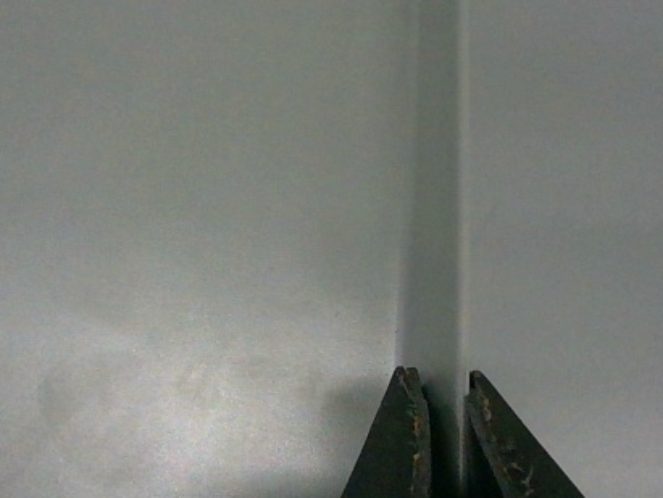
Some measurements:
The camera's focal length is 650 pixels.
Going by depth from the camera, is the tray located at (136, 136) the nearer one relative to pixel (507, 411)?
No
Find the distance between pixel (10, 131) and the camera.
12.4 centimetres
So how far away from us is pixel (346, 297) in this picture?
11.4 centimetres
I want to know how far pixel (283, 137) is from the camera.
12.6 centimetres
